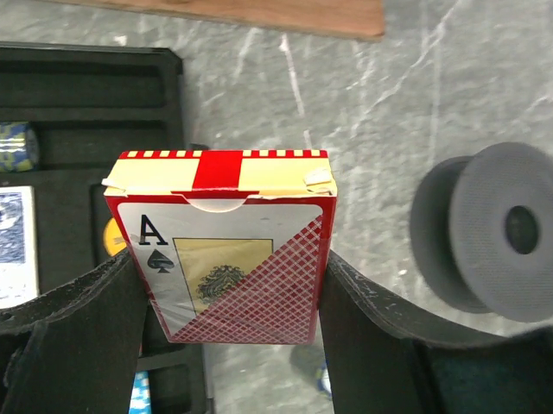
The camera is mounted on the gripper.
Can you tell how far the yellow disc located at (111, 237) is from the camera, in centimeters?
30.5
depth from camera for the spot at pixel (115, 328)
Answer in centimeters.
9.7
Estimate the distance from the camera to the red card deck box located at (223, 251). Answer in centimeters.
11.6
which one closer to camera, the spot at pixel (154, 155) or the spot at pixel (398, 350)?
spot at pixel (398, 350)
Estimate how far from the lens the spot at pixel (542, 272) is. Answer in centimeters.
42.8
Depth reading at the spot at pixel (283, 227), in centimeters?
10.7
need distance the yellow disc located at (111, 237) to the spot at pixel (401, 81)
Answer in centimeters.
39.0
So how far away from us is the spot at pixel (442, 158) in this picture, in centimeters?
48.6
